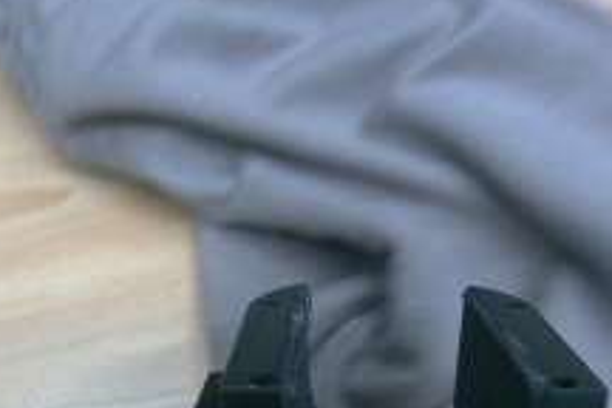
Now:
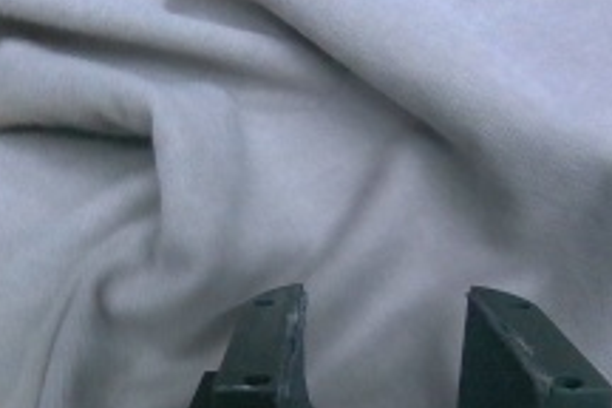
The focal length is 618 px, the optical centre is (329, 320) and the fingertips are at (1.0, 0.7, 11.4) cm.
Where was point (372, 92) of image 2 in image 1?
[528, 218]
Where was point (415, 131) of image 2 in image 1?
[566, 256]
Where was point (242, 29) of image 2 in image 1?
[431, 163]
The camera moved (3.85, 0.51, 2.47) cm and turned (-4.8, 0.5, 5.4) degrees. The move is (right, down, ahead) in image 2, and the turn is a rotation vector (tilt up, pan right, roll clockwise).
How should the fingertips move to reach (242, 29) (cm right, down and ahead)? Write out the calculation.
Same point in image 1: (431, 163)
Lens distortion: small
With the camera's turn undone = (431, 163) rotated by (4.8, -0.5, -5.4) degrees = (410, 98)
Parallax in x = 410 − 242 = 168 px
Pixels from centre = 410 − 329 = 81 px
Depth = (focal length × move right − pixels from centre × move ahead) ÷ parallax = (618 × 3.85 − 81 × 2.47) ÷ 168 = (2379.3 − 200.07) ÷ 168 = 2179.23 ÷ 168 = 13.0 cm
Right of the camera = (x − centre x) × depth ÷ focal length = (242 − 329) × 13.0 ÷ 618 = -1.8 cm
Down from the camera = (y − centre y) × depth ÷ focal length = (29 − 320) × 13.0 ÷ 618 = -6.1 cm
Offset = (right, down, depth) − fingertips = (-1.8, -6.1, 13.0) − (1.0, 0.7, 11.4) = (-2.8, -6.8, 1.6) cm
If I closed now, would that point be between the fingertips? no
